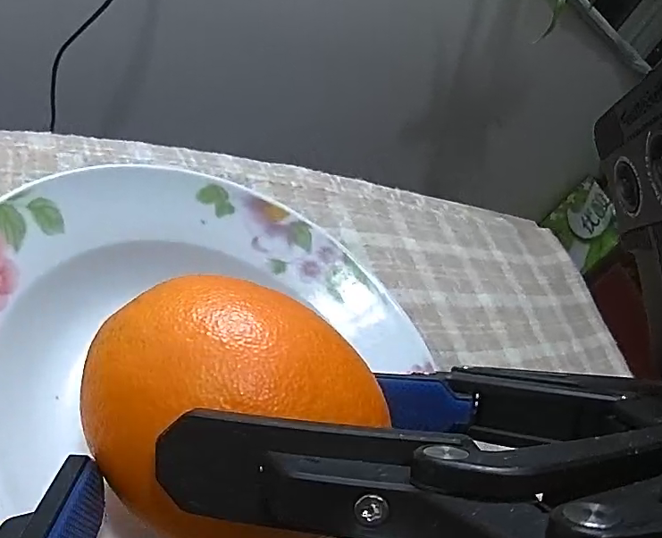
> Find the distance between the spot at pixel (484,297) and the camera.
33.5 cm.
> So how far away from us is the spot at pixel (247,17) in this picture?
40.5 cm.
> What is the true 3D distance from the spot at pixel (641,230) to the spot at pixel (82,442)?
17.1 cm.
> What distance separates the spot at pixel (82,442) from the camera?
14.0 cm.
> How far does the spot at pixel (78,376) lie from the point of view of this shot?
15.1 cm.
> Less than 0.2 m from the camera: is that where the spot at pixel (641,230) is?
Yes.
